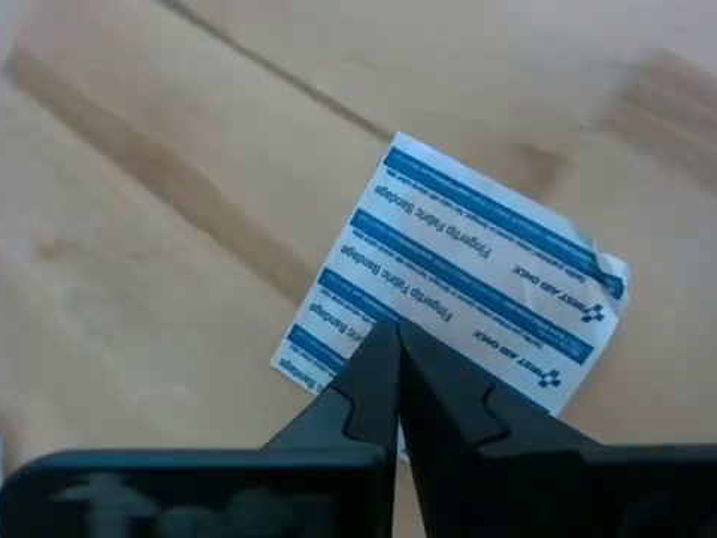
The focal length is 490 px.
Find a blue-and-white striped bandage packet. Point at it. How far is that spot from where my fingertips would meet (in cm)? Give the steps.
Where the fingertips would meet: at (410, 352), depth ≈ 10.9 cm
Blue-and-white striped bandage packet: at (462, 292), depth ≈ 9.2 cm
Forward = object depth − fingertip depth = 9.2 − 10.9 = -1.7 cm
Right of the fingertips ≈ 0.8 cm
Down from the fingertips ≈ -1.4 cm
Total distance = √(forward² + right² + down²) = √((-1.7)² + 0.8² + (-1.4)²) = 2.3 cm
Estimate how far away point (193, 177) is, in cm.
10.6
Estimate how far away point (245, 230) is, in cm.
10.3
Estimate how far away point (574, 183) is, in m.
0.085
